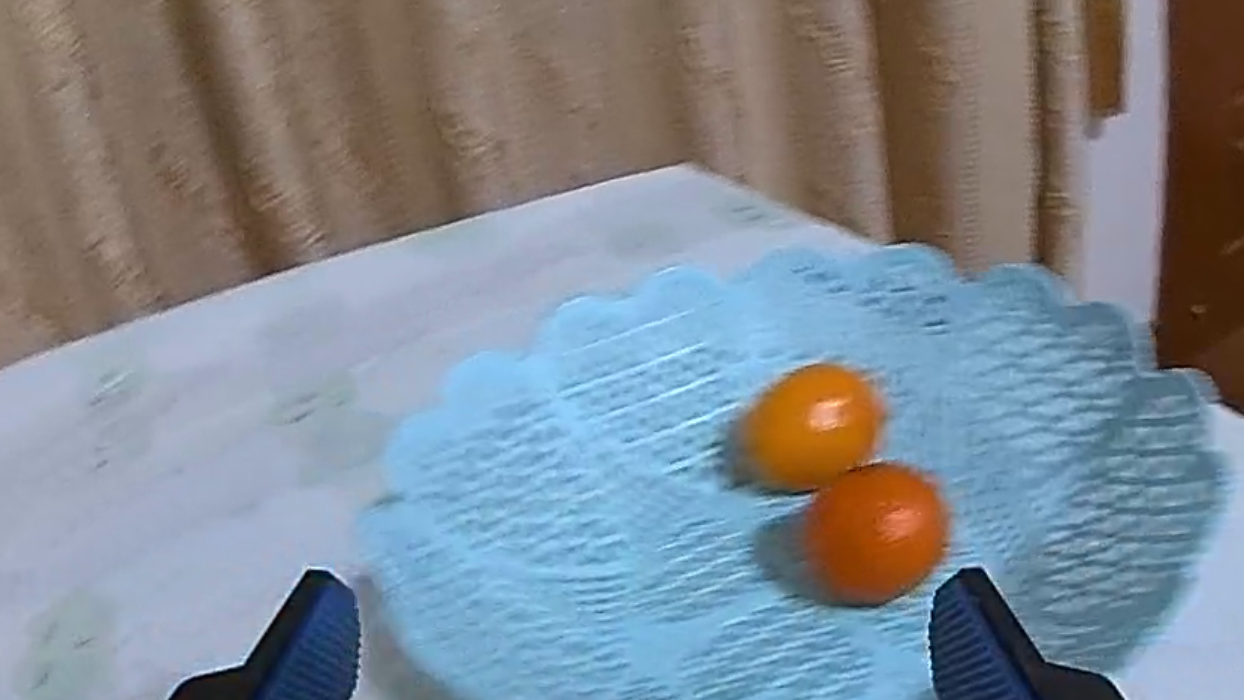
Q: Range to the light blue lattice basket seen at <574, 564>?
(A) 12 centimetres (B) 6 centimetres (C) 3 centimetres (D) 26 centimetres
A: D
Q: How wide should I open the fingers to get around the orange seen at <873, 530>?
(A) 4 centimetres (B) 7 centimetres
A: A
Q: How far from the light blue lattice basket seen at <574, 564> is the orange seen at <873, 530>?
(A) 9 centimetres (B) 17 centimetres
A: A
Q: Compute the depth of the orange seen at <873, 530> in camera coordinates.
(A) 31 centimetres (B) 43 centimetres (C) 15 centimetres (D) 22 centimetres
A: D
